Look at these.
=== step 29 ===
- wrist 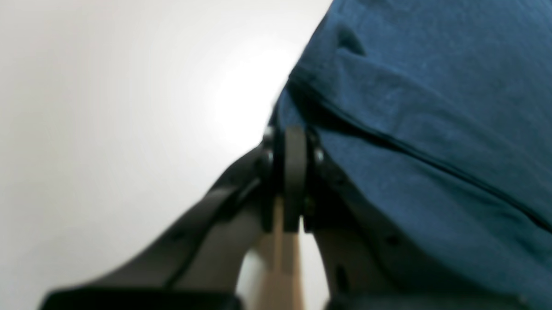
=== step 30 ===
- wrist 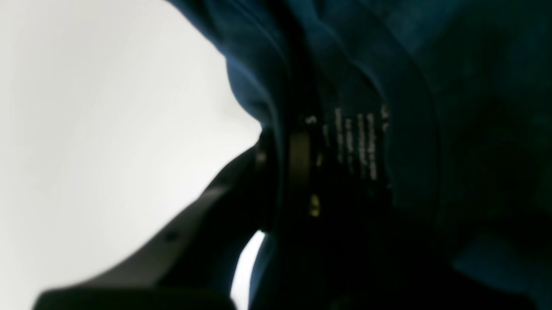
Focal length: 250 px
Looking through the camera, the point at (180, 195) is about 5.5 in away.
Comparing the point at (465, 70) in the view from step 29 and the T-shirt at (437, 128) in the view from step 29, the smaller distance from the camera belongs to the T-shirt at (437, 128) in the view from step 29.
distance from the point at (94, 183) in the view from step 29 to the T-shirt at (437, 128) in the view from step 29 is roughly 6.9 in
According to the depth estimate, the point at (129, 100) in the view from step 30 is 5.3 in from the camera.
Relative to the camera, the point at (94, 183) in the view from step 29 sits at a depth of 4.0 in.
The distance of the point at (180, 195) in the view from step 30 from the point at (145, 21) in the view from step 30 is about 3.6 in.
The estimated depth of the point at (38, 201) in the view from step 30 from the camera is 6.3 in.
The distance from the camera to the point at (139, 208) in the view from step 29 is 4.1 in.
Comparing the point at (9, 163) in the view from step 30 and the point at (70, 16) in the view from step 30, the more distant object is the point at (9, 163) in the view from step 30.
